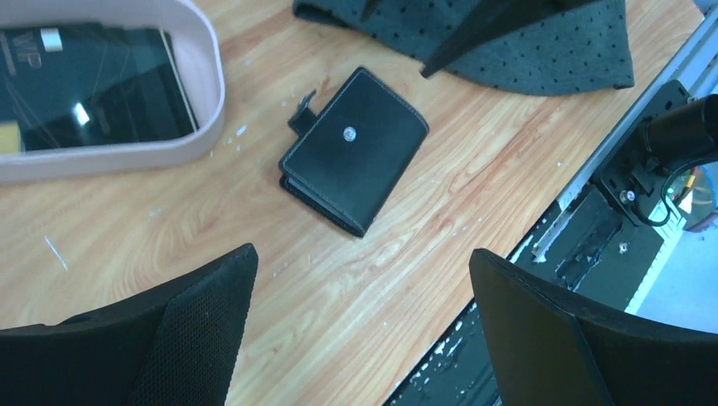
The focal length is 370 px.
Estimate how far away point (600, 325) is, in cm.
7.1
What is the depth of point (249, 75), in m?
0.27
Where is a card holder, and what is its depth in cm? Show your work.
Location: (345, 162)
Opposite edges: (296, 112), (399, 177)
Size in the image = sqrt((399 - 296)**2 + (177 - 112)**2) = 122 px
Physical size ~ 9.0 cm
Depth = focal length * physical size / size in the image = 370 * 9.0 / 122 = 27.3 cm
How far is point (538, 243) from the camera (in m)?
0.32
